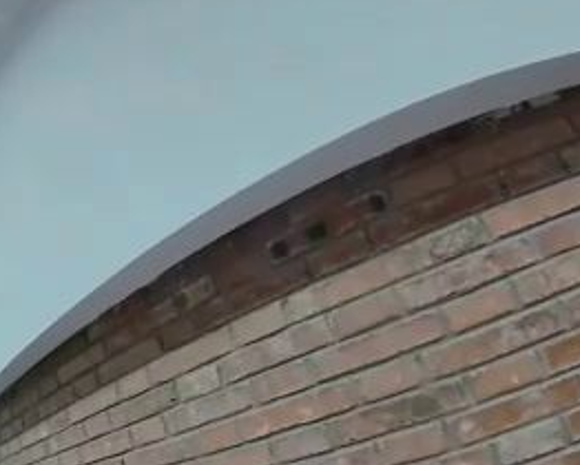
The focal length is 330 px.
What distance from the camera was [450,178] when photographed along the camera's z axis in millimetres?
563

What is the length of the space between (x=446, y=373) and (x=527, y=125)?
461 mm

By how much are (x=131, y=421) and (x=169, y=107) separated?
0.677 metres

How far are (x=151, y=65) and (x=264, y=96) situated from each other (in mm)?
327

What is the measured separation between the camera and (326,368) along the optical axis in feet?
1.737

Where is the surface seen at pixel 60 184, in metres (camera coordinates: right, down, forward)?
(-0.525, -0.142, 0.738)

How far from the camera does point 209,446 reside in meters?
0.560

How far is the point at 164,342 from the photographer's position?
674 mm

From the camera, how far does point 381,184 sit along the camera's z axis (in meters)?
0.603

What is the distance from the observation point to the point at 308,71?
558 millimetres

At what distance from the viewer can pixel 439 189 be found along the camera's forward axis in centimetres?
56.4

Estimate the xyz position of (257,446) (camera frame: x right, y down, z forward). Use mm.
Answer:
(-65, 384, 525)

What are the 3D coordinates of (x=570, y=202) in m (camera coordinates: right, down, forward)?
(0.453, -0.084, 0.478)

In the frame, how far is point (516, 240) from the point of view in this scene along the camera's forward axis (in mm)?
490

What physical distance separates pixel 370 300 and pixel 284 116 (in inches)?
12.68

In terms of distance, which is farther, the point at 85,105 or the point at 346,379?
the point at 85,105

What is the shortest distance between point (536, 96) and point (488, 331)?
1.463 ft

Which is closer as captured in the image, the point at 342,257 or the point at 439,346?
the point at 439,346

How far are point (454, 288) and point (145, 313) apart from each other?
2.096 feet

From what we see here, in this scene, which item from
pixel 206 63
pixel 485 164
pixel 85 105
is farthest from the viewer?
pixel 85 105

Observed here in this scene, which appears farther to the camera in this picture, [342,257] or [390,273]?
[342,257]

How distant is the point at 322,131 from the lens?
1.680 feet

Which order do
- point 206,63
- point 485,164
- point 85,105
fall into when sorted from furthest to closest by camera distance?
point 85,105 → point 206,63 → point 485,164
